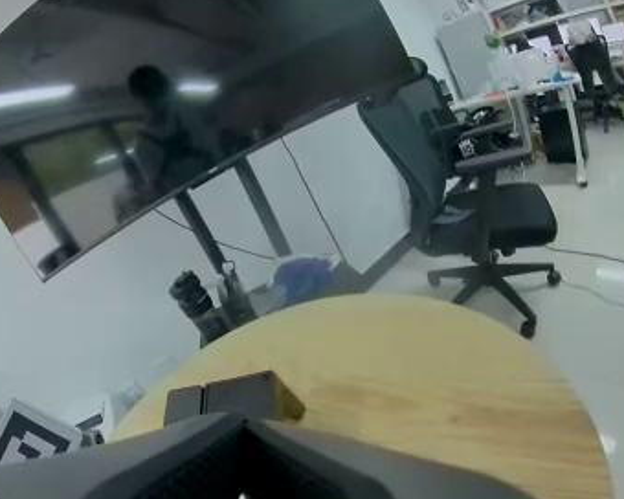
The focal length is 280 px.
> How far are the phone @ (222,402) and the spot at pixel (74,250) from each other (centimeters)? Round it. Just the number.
68
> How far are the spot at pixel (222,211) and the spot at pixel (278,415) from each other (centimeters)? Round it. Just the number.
103
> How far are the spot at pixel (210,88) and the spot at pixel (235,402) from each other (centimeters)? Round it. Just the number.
64
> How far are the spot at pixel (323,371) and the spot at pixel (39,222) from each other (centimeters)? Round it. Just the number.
79
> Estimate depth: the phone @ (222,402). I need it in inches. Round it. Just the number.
8
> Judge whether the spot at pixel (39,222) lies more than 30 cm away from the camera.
Yes.
